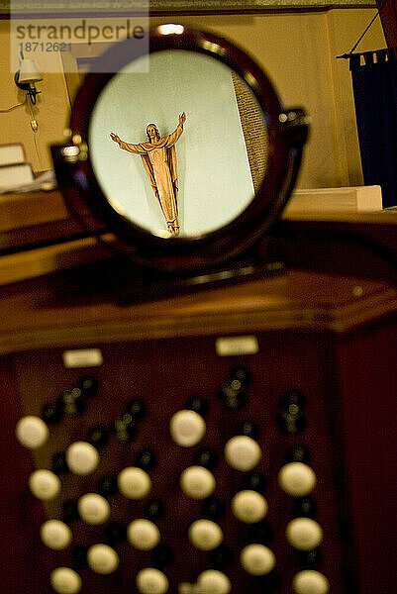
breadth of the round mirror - 26 centimetres
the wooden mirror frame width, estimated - 28 centimetres
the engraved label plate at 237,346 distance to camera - 91 centimetres
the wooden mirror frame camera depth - 97 centimetres
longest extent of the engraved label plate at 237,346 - 5 centimetres
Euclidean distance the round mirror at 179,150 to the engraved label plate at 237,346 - 26 centimetres
